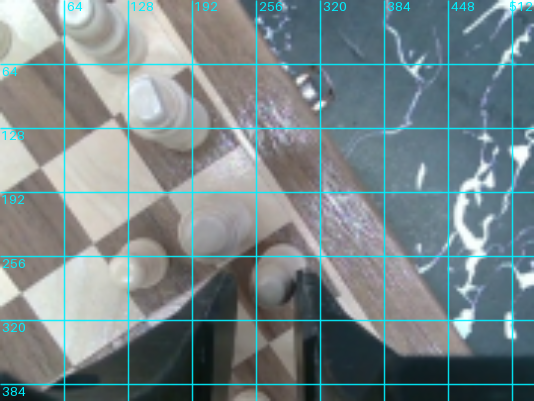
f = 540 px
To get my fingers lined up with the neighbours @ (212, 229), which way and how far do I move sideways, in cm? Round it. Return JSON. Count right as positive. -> {"right_cm": -1}
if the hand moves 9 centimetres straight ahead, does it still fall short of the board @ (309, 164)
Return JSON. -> {"result": false}
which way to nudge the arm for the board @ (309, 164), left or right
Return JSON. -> {"result": "right"}
